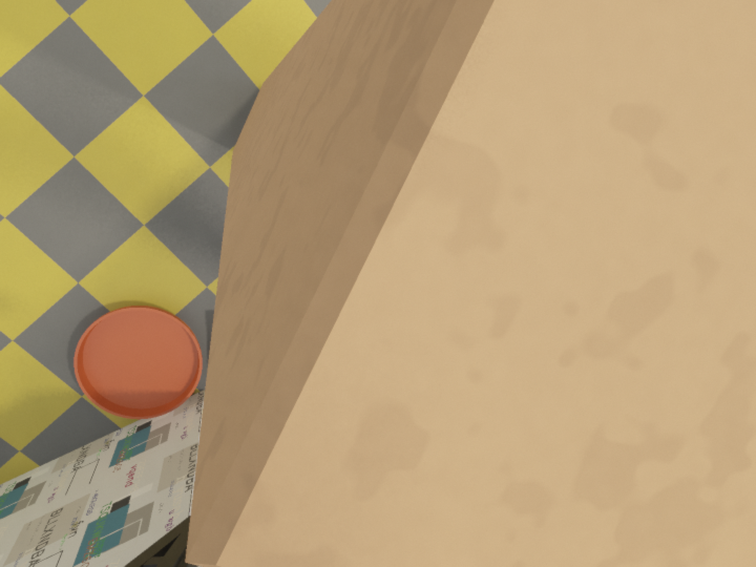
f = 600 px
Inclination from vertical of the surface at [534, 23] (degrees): 90
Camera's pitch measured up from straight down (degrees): 20
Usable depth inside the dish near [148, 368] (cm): 0.6
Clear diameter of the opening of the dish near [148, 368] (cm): 5.0
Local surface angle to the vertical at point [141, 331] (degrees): 90
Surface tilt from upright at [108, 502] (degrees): 0
